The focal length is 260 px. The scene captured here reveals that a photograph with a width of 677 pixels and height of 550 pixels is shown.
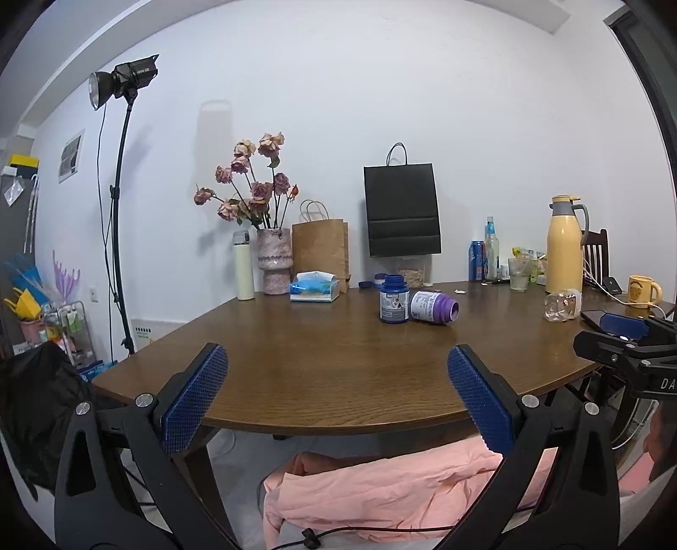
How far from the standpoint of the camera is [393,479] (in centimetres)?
21.3

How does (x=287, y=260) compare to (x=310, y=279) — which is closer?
(x=310, y=279)

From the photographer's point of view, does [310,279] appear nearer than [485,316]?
No

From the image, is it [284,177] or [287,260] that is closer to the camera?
[284,177]

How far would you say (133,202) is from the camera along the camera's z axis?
1003 millimetres

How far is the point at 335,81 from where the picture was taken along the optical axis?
927 millimetres

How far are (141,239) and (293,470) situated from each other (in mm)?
1234

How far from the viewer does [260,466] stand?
71.9cm

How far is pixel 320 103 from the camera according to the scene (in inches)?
37.05

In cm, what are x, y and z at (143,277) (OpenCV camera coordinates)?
(-95.7, 4.1, 103.7)

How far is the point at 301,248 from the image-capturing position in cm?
95.2

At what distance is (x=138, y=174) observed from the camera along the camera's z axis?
0.989 meters

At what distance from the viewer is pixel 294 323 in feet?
1.849

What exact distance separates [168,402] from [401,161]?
1.057m

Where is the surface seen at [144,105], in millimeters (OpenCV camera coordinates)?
(-1086, -928, 946)

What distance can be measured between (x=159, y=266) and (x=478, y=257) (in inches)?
55.36

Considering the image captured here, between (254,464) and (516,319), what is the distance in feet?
3.130

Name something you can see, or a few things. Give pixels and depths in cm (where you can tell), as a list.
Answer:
- brown table [330,360]: 37.6 cm
- white flask [244,265]: 83.0 cm
- upright dark blue jar [394,298]: 52.1 cm
- tissue box [314,291]: 76.6 cm
- clear patterned glass cup [563,306]
- flower vase [276,260]: 89.4 cm
